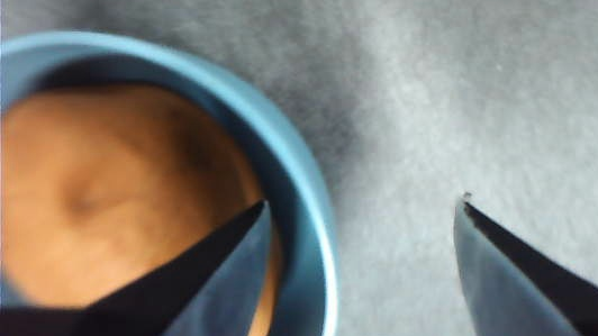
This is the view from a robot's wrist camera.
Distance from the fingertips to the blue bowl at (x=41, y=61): 93 millimeters.
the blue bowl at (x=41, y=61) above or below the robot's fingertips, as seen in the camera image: Above.
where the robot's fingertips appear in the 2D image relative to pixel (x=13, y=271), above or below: Above.
